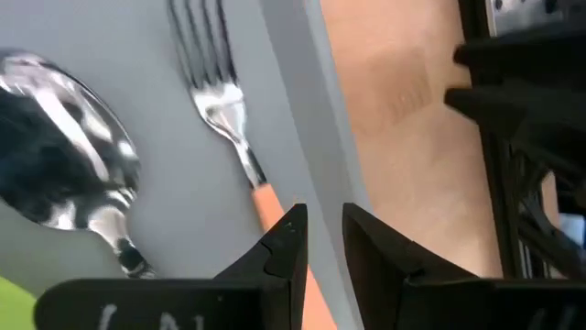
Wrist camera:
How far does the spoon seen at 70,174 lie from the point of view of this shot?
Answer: 10.8 cm
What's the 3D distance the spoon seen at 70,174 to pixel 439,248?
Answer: 27.3 cm
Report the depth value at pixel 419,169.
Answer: 24.5 cm
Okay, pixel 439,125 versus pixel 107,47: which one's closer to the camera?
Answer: pixel 107,47
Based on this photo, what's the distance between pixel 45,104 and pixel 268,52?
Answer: 10.0 cm
